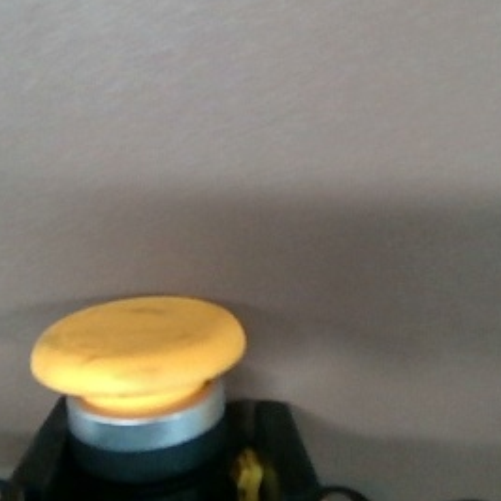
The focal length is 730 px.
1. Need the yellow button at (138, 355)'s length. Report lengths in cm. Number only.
3.8
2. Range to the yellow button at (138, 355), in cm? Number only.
13.1
